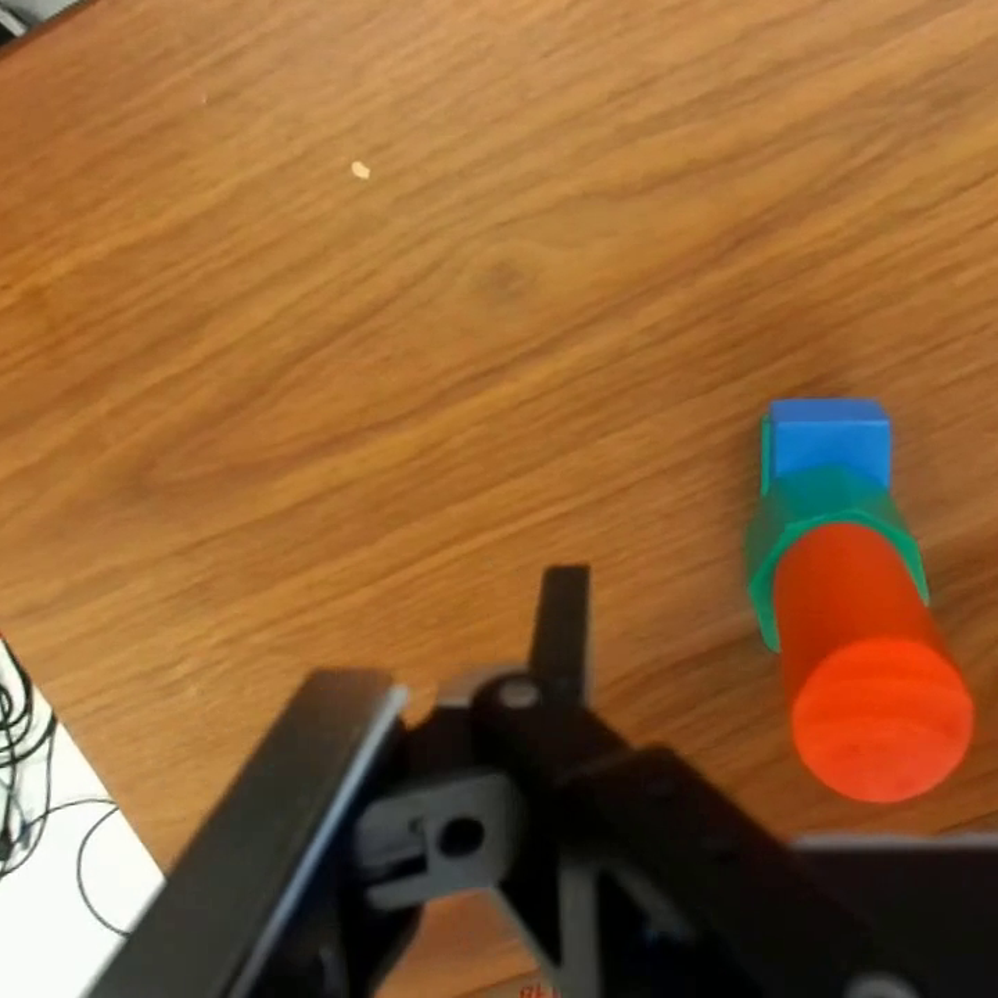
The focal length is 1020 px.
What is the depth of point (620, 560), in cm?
31.8
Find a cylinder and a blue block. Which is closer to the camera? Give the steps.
Cylinder: at (876, 688), depth ≈ 17.5 cm
Blue block: at (821, 431), depth ≈ 25.9 cm
Compare the depths: 17.5 < 25.9
Answer: cylinder
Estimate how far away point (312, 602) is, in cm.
33.2
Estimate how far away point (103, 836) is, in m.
1.29
